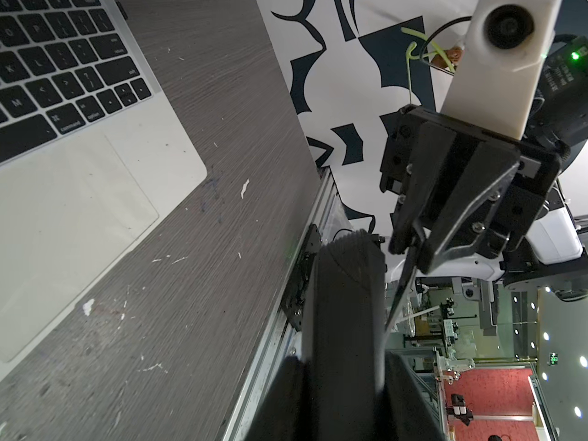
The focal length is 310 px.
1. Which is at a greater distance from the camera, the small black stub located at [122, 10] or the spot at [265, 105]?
spot at [265, 105]
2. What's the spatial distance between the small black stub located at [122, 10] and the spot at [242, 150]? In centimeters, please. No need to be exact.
20
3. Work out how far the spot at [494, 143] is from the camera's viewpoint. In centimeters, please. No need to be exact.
14
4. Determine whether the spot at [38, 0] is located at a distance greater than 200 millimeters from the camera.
yes
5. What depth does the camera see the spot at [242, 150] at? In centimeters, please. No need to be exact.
46
